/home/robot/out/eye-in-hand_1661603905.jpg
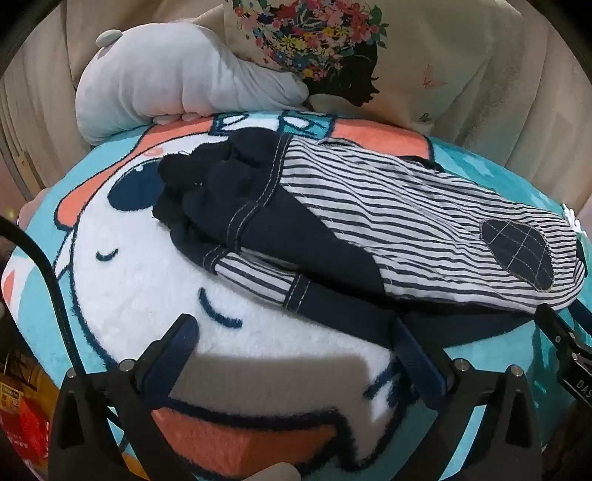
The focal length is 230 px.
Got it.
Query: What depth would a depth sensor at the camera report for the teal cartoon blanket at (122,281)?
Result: Around 4.7 in.
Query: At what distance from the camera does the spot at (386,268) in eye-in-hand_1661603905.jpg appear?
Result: Around 3.9 in.
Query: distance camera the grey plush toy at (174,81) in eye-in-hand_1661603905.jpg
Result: Around 8.1 in.
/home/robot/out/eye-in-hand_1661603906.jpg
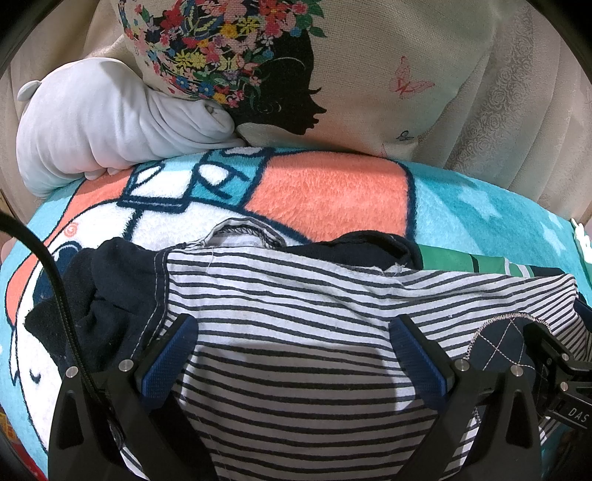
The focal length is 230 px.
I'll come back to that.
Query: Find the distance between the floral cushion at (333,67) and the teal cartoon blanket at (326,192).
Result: Around 3.6 in.
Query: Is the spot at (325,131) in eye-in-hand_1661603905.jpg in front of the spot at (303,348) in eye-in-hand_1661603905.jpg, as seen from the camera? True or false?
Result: False.
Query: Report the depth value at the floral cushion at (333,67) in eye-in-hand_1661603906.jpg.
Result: Around 4.4 in.
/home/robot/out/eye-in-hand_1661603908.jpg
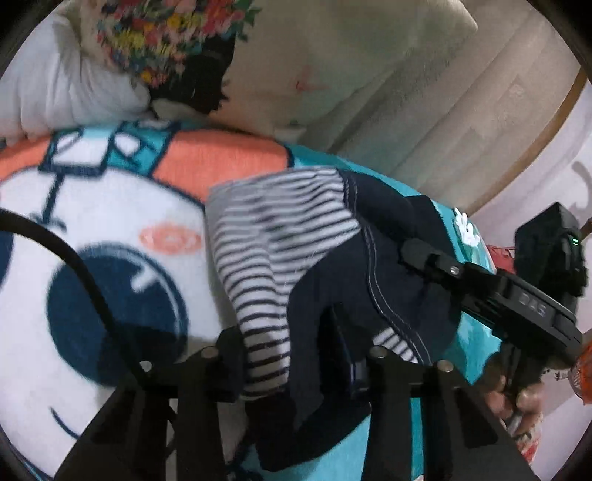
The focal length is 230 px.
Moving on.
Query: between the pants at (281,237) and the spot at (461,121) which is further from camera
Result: The spot at (461,121).
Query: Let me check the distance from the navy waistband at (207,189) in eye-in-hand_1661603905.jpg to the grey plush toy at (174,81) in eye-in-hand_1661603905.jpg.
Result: Around 9.1 in.
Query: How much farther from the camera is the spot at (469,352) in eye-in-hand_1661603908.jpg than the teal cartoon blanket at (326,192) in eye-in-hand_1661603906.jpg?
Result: 1.5 in.
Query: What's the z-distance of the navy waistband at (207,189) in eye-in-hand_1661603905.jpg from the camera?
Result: Around 4.6 in.
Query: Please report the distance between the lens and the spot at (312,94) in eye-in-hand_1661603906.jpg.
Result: Around 5.3 in.
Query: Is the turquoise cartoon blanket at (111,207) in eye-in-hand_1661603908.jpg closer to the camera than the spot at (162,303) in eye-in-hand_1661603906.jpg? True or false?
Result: False.
